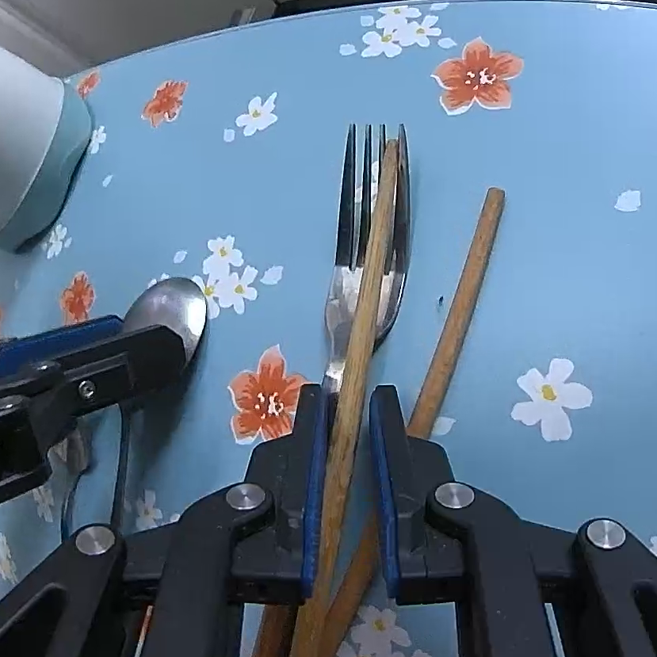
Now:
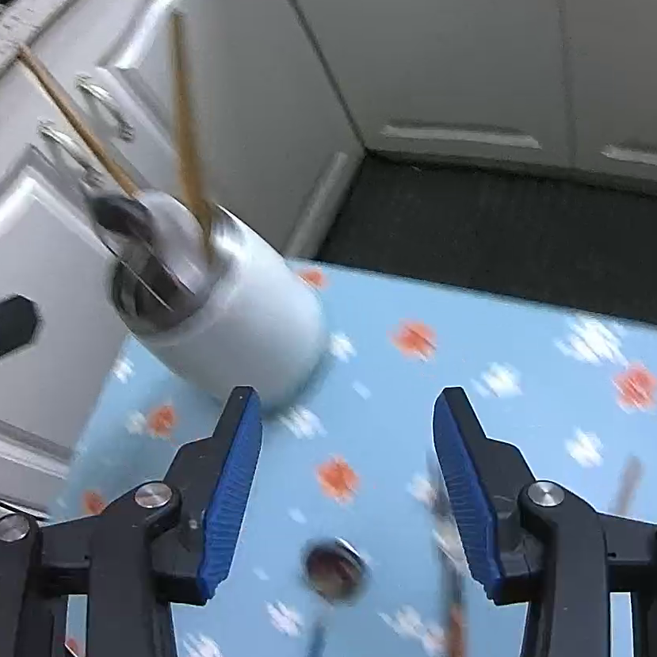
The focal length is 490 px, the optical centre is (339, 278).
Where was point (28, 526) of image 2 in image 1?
on the gripper
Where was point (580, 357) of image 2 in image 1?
[378, 54]
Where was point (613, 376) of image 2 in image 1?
[436, 70]
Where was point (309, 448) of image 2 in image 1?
[56, 269]
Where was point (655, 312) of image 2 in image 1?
hidden
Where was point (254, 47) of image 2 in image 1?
out of view
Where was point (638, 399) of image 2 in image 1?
[486, 94]
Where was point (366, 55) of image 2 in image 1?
out of view
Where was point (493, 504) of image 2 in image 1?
on the gripper
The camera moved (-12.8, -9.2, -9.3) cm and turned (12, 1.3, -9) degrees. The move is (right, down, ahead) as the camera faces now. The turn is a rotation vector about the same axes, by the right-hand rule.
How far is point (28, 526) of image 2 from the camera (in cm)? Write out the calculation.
Same point in image 1: it moves with the camera, so can't triangulate
Estimated depth ≈ 6.2 cm
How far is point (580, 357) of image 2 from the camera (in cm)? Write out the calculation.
Same point in image 1: (378, 54)
Lens distortion: too large to triangulate
Estimated depth ≈ 27.3 cm
